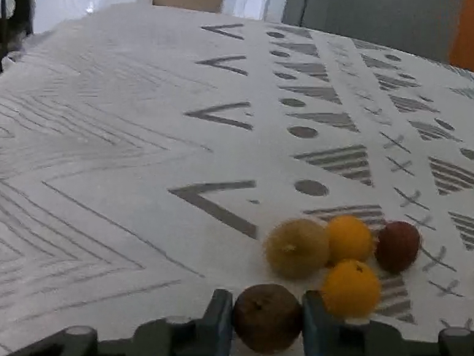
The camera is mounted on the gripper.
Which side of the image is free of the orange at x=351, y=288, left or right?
left
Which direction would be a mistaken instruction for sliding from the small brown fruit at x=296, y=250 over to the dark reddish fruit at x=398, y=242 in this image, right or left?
left
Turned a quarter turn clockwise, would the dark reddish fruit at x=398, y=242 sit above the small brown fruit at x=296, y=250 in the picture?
no
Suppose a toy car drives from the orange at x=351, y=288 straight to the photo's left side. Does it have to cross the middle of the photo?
yes
